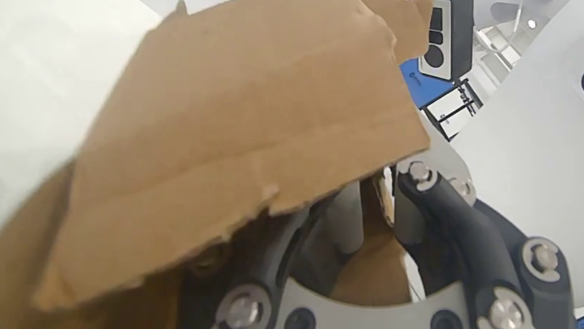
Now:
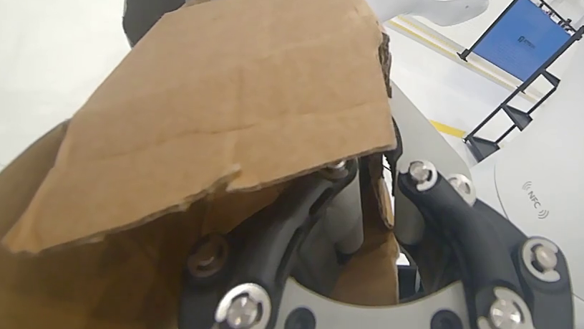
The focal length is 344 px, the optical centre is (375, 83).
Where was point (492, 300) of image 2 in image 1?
on the gripper
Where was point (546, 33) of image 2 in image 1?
hidden
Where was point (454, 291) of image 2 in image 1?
on the gripper
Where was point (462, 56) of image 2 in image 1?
hidden
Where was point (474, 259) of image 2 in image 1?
on the gripper
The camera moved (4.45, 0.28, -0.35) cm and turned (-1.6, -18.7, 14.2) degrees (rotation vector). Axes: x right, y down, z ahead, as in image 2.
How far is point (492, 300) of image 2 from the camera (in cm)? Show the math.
Match in image 1: it moves with the camera, so can't triangulate
Depth by eye: about 5.9 cm
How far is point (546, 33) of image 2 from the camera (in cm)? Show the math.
Match in image 1: hidden, so can't triangulate
Depth by eye: about 404.0 cm
